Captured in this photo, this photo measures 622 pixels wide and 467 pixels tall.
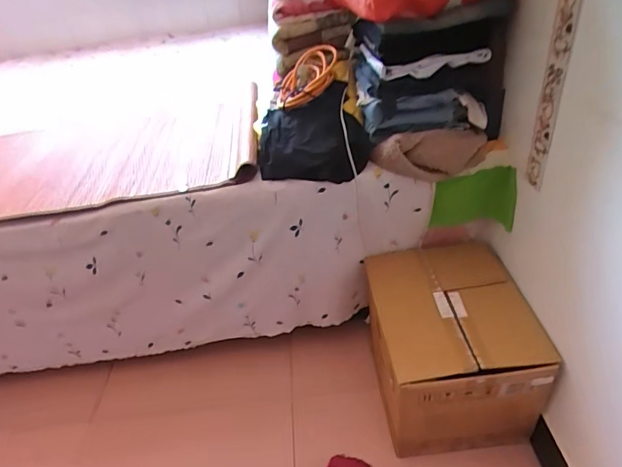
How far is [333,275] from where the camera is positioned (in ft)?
3.984

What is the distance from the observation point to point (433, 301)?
106.1cm

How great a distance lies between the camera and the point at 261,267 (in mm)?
1175

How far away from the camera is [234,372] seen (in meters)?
1.298

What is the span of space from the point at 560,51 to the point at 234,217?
2.516 ft

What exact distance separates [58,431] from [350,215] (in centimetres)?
106.2

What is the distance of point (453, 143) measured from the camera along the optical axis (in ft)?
3.157

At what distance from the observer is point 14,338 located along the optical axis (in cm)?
125.3

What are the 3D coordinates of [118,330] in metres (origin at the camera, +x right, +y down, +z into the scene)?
(-0.573, 0.287, 1.277)

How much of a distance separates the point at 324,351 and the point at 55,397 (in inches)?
32.92

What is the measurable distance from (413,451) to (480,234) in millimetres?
577

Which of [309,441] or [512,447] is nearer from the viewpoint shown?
[512,447]

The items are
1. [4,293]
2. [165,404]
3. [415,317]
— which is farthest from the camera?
[165,404]

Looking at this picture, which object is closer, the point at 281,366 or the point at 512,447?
the point at 512,447

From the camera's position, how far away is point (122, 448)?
1.225 meters

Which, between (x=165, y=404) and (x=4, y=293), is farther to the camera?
(x=165, y=404)

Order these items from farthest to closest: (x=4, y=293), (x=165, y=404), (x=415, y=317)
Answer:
1. (x=165, y=404)
2. (x=4, y=293)
3. (x=415, y=317)

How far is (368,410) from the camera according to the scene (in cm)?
121.4

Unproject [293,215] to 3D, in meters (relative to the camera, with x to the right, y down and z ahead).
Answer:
(-0.045, -0.044, 1.084)

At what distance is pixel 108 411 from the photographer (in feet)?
4.204

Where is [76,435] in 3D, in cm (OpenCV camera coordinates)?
(-68.3, 58.7, 125.2)

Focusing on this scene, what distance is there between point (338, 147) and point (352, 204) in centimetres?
16.2

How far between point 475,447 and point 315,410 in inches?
16.93
